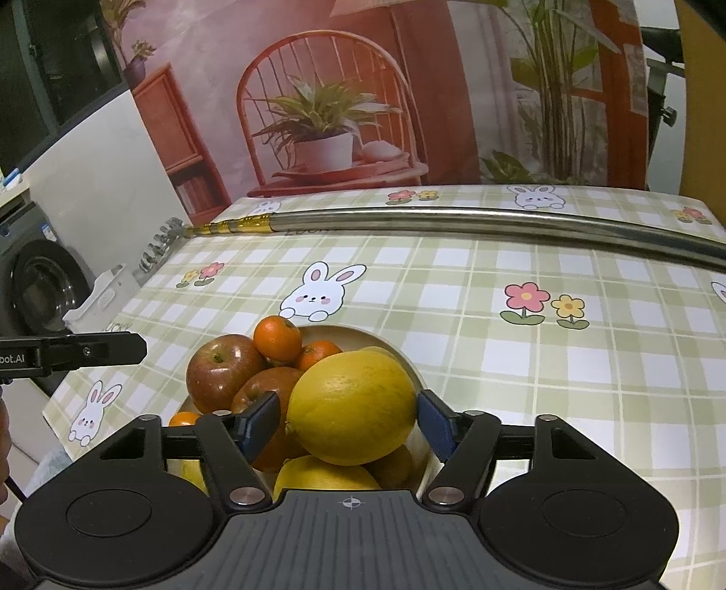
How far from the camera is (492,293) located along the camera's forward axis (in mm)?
288

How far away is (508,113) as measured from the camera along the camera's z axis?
51.7cm

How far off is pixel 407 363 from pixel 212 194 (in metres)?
0.88

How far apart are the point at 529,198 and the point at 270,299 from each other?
0.36 metres

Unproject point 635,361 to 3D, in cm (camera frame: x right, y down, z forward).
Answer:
(21.8, 3.2, 18.9)

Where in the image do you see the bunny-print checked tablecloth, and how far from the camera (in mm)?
(567,372), 207 mm

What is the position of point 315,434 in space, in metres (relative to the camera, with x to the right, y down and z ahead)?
(-0.012, 0.043, 0.122)

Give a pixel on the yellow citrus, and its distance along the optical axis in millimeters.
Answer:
(352, 409), 121 millimeters

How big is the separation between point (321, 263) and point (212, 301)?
0.483 ft

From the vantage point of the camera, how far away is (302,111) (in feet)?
2.13

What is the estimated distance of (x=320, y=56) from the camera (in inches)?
21.30

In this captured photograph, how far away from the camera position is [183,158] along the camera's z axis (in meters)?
0.81

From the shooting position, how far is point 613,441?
0.518 ft

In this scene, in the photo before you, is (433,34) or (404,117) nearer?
(433,34)

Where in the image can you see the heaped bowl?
[399, 359]

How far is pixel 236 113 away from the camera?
0.68 meters

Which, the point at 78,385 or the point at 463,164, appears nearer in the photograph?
the point at 78,385

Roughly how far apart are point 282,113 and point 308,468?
759 mm

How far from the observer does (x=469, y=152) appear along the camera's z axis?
0.61 m
